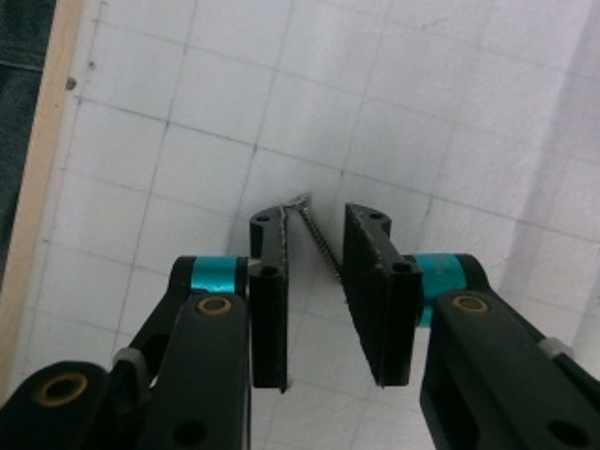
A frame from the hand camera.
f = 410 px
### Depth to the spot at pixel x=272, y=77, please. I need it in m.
It's roughly 0.102 m from the lens.

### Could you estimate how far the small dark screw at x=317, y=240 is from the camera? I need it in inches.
The camera is 4.2 in from the small dark screw at x=317, y=240.

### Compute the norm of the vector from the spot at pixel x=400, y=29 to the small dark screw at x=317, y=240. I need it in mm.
They're about 57 mm apart.

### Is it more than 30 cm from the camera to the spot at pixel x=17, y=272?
No.

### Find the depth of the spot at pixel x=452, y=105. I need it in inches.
The camera is 4.2 in from the spot at pixel x=452, y=105.

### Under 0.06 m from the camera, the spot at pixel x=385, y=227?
No.

